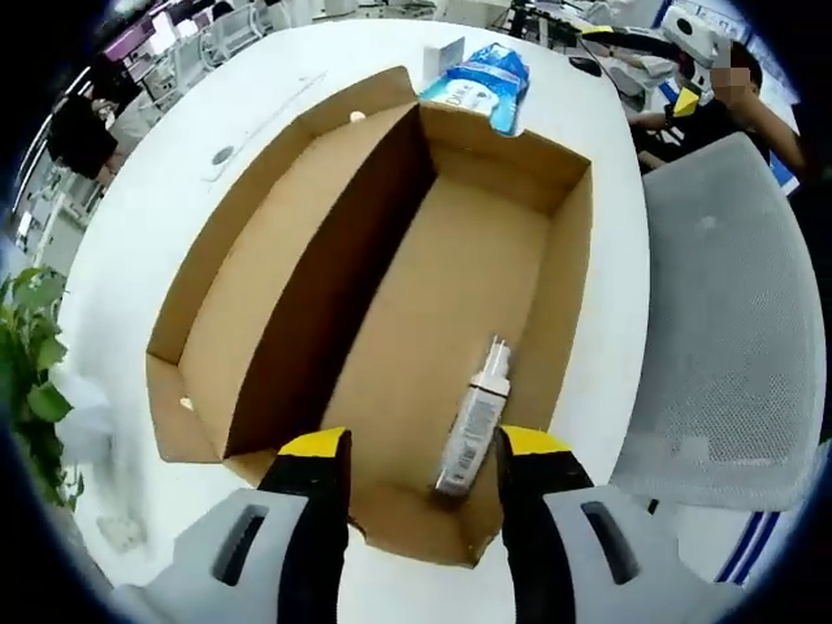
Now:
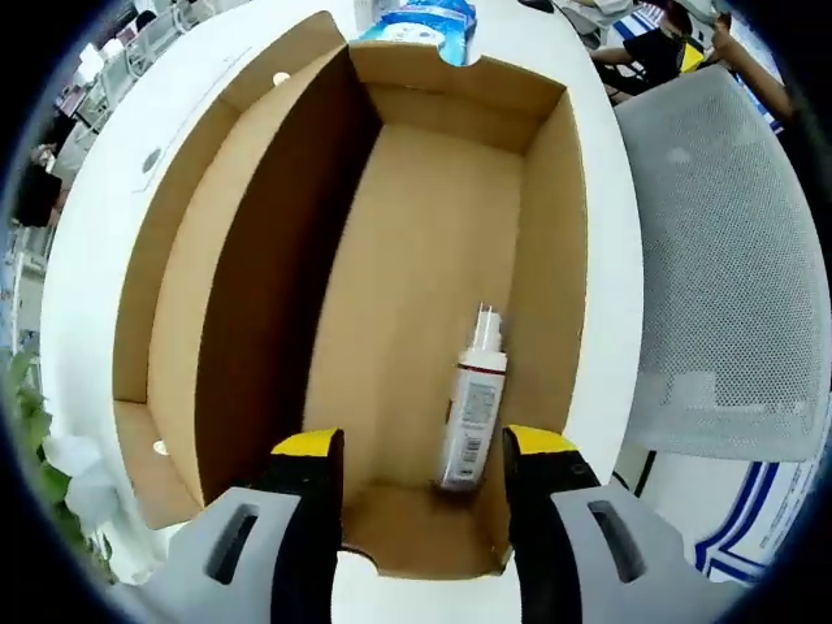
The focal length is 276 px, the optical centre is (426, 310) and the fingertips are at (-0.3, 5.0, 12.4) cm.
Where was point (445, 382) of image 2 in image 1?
[456, 398]
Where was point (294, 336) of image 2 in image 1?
[336, 336]
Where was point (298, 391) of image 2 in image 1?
[328, 384]
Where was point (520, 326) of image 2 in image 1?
[525, 360]
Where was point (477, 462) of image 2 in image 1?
[470, 469]
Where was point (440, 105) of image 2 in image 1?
[486, 165]
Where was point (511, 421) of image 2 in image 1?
[505, 425]
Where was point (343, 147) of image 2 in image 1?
[403, 190]
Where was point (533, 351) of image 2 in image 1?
[532, 378]
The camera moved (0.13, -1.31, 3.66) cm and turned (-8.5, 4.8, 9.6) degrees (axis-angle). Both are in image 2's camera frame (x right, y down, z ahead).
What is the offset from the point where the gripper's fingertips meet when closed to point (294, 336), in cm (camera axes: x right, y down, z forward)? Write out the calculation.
In image 1: (336, 336)
Lens distortion: small
Without the rotation = (336, 336) rotated by (8.5, -4.8, -9.6) degrees = (313, 312)
Disparity in y = 312 − 336 = -24 px
Pixels from centre = 312 − 310 = 2 px
Depth = (focal length × move down − pixels from centre × move ahead) / disparity = (276 × (-1.31) − 2 × 3.66) / (-24) = (-361.56 − 7.32) / (-24) = -368.88 / (-24) = 15.4 cm
Right of the camera ≈ -8.0 cm
Down from the camera ≈ 1.6 cm
Offset = (right, down, depth) − fingertips = (-8.0, 1.6, 15.4) − (-0.3, 5.0, 12.4) = (-7.7, -3.4, 3.0) cm
Is that point where the fingertips would close? no
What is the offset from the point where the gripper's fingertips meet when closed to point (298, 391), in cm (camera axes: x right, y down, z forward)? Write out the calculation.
In image 1: (328, 384)
Lens distortion: noticeable, but triangulation still works here
Without the rotation = (328, 384) rotated by (8.5, -4.8, -9.6) degrees = (315, 360)
Disparity in y = 360 − 391 = -31 px
Pixels from centre = 360 − 310 = 50 px
Depth = (focal length × move down − pixels from centre × move ahead) / disparity = (276 × (-1.31) − 50 × 3.66) / (-31) = (-361.56 − 183) / (-31) = -544.56 / (-31) = 17.6 cm
Right of the camera ≈ -9.2 cm
Down from the camera ≈ 5.9 cm
Offset = (right, down, depth) − fingertips = (-9.2, 5.9, 17.6) − (-0.3, 5.0, 12.4) = (-8.9, 0.9, 5.2) cm
Is that point where the fingertips would close? no
